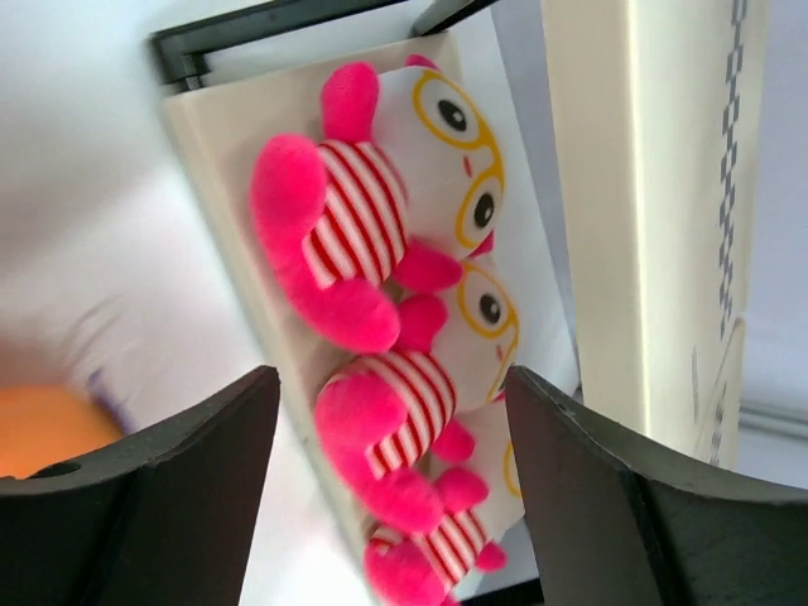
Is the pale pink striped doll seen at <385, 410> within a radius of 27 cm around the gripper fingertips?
Yes

